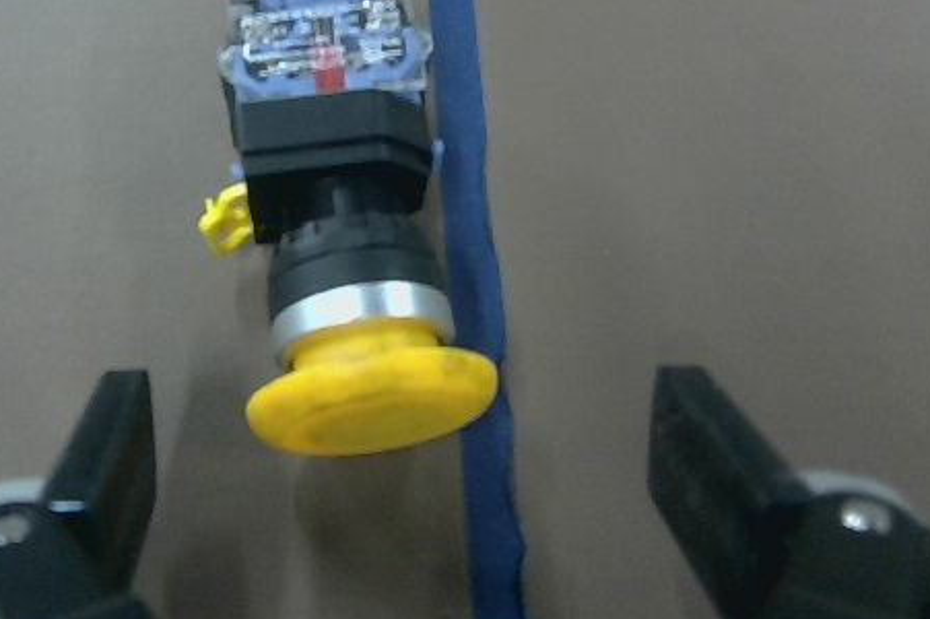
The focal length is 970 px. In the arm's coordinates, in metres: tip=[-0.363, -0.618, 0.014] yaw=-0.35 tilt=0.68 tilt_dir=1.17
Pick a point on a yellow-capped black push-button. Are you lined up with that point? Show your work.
Yellow-capped black push-button: at (349, 242)
Spot straight below the gripper: (401, 408)
Error right in the image ≈ -0.009 m
Error up in the image ≈ 0.021 m
Image right, in the arm's axes = (cos(yaw), sin(yaw)) = (cos(-0.35), sin(-0.35)) = (0.939, -0.343)
Image up, in the arm's axes = (-sin(yaw), cos(yaw)) = (0.343, 0.939)
Move = error right × image right + error up × image up = -0.009 × (0.939, -0.343) + 0.021 × (0.343, 0.939) = (-0.001, 0.023) m
Target = tip + move = (-0.363, -0.618) + (-0.001, 0.023) = (-0.364, -0.595) m
Length of the move = √((-0.001)² + 0.023²) = 0.023 m
Lined up (within 0.02 m)? 0.023 ≥ 0.02, so no
